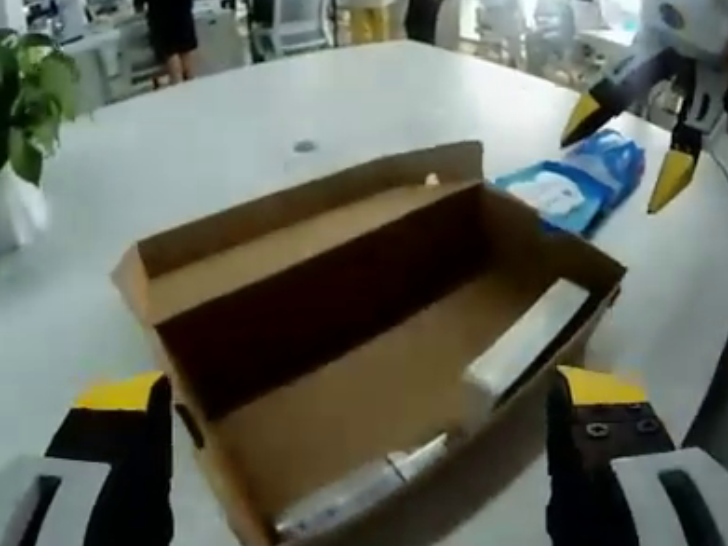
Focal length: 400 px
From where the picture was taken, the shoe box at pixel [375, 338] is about 12.6 inches away.
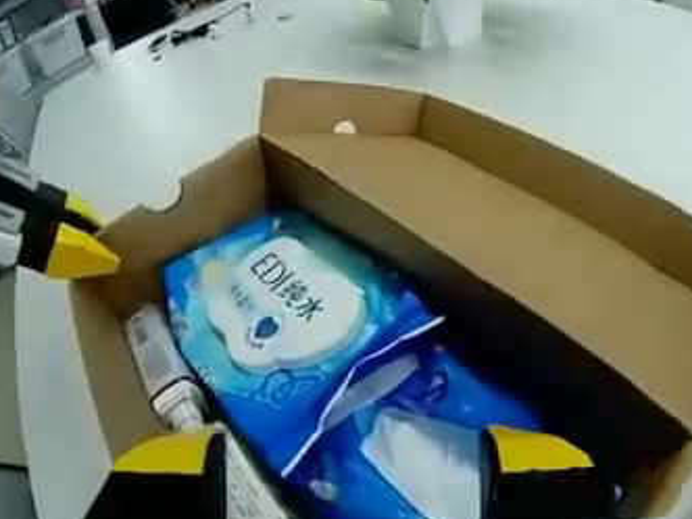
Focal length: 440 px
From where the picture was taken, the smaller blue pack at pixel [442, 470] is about 5.7 inches away.
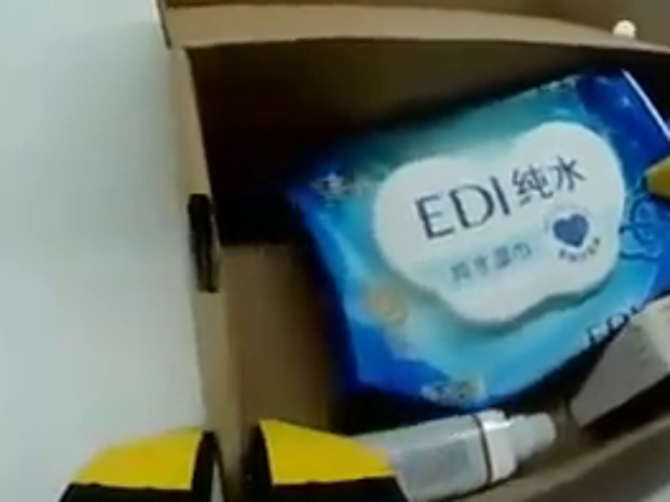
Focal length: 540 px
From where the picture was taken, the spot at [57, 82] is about 10.4 inches away.
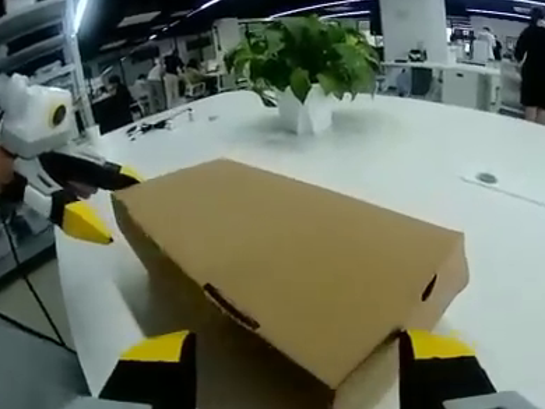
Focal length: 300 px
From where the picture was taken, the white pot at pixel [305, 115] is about 27.6 inches away.
